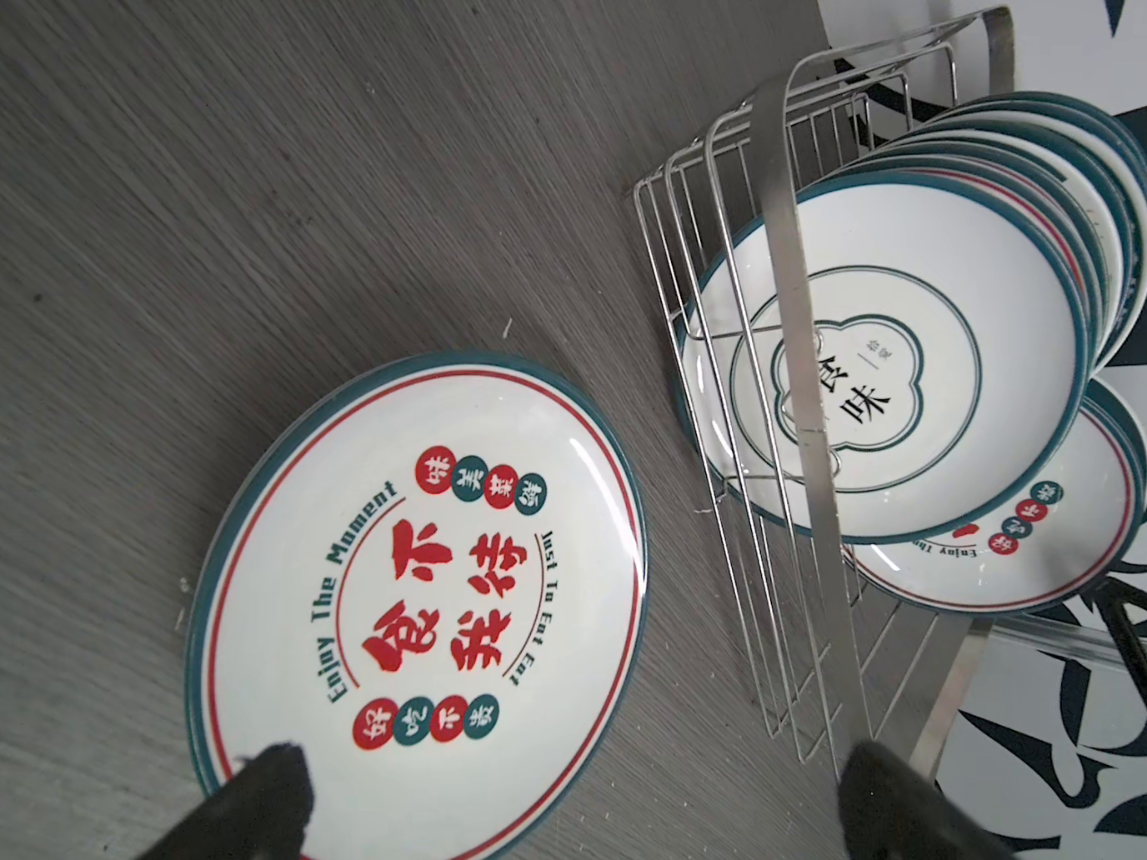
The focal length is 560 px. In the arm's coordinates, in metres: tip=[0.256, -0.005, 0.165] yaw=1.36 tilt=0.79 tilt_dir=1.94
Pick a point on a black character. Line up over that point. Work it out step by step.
Black character: at (867, 402)
Spot straight below the gripper: (318, 600)
Gap right in the picture ~ 0.252 m
Gap up in the picture ~ 0.066 m
Picture right, in the arm's axes = (cos(yaw), sin(yaw)) = (cos(1.36), sin(1.36)) = (0.209, 0.978)
Picture up, in the arm's axes = (-sin(yaw), cos(yaw)) = (-0.978, 0.209)
Move = gap right * picture right + gap up * picture up = 0.252 * (0.209, 0.978) + 0.066 * (-0.978, 0.209) = (-0.012, 0.260) m
New position = tip + move = (0.256, -0.005) + (-0.012, 0.260) = (0.244, 0.255) m
Length of the move = sqrt((-0.012)**2 + 0.260**2) = 0.260 m
Lined up to begin with (within 0.02 m)? 0.260 >= 0.02, so no
